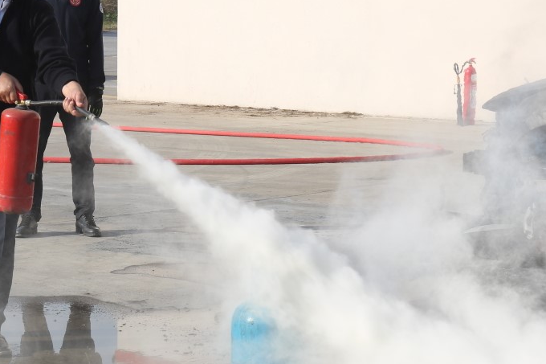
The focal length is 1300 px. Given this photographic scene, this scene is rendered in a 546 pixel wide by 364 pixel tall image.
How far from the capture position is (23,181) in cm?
572

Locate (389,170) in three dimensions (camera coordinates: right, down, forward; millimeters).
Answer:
(1084, -106, 12352)

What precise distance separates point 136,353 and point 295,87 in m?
12.7

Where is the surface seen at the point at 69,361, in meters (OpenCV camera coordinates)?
(-0.93, 0.82, 5.91)

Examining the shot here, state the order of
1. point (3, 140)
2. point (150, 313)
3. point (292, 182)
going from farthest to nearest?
point (292, 182) > point (150, 313) > point (3, 140)

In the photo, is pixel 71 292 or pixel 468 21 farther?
pixel 468 21

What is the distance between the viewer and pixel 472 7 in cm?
1694

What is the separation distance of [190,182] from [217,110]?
13.0 metres

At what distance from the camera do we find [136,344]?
20.5ft

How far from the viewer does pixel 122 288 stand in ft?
24.3

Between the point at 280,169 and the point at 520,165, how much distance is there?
179 inches

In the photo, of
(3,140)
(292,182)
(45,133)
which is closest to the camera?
(3,140)

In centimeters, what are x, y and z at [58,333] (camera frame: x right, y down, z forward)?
(-107, 75, 643)

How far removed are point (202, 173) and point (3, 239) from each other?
5775mm

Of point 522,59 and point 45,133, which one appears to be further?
point 522,59

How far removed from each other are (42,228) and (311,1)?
9.68m

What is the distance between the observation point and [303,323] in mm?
4954

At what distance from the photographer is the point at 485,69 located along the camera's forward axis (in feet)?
55.0

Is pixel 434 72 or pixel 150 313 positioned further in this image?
pixel 434 72

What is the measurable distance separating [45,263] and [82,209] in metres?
0.90

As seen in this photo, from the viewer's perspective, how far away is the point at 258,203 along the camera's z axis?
10.2m

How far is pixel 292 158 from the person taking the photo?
41.8ft

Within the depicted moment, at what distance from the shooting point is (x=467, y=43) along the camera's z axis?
55.8 feet
